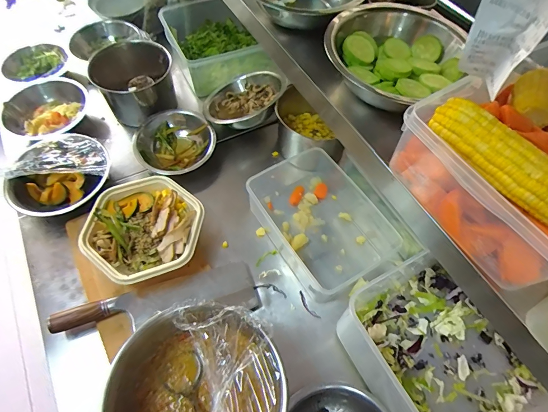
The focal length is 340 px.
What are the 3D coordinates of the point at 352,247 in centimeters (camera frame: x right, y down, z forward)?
(15.6, 8.1, 66.8)

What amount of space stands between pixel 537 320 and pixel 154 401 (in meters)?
0.471

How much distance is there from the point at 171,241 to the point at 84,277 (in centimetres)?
18.3

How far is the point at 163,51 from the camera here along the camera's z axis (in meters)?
0.793

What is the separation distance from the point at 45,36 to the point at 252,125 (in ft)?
2.898

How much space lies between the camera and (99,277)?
0.603 meters

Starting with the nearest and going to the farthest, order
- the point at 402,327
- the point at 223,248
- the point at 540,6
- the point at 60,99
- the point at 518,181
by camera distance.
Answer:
the point at 540,6 → the point at 518,181 → the point at 402,327 → the point at 223,248 → the point at 60,99

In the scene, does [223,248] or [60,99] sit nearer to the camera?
[223,248]

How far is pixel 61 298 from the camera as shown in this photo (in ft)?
1.919

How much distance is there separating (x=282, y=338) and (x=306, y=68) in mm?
461

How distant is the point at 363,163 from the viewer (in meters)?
0.850

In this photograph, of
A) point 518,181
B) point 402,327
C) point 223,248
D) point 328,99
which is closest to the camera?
point 518,181

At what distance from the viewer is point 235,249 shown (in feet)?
2.155

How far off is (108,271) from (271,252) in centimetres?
28.6

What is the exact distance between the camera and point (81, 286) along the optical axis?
0.602m

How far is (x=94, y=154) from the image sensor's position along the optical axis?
69.0 centimetres

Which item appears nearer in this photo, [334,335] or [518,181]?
[518,181]

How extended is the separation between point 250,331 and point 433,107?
1.133ft

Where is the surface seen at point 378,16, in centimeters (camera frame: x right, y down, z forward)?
(14.2, -25.9, 46.1)

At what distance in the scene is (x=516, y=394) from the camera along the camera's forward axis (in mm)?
539

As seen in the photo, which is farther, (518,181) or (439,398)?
(439,398)

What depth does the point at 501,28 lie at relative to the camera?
251mm

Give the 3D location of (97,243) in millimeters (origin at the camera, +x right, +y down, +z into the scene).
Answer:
(-296, 64, 569)
